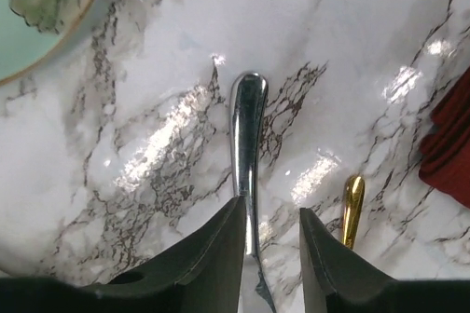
If the knife at (250, 88) and the gold spoon at (355, 183) exchange spots in this image, where does the gold spoon at (355, 183) sit relative to the knife at (250, 88), right or left?
left
Would it be a mistake to describe the knife at (250, 88) as being to the right of the gold spoon at (355, 183) in this photo?
yes
Taking image rows numbered from the bottom, is the row of the knife at (250, 88) minus the row of the gold spoon at (355, 183) negative or positive?
positive
